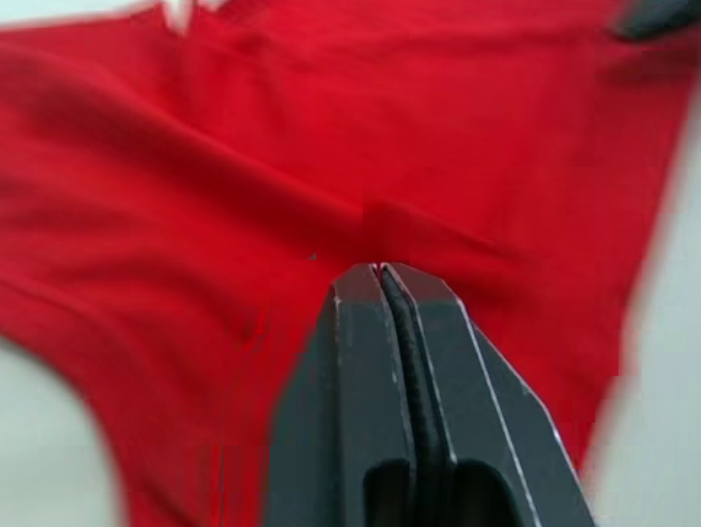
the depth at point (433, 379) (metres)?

Around 0.066 m

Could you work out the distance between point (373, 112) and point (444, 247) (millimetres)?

Around 93 mm

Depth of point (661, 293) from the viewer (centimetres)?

Around 22.0 cm

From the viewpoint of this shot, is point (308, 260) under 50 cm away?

Yes

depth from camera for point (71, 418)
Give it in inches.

Around 7.3 in

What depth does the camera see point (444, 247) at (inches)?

Around 8.7 in

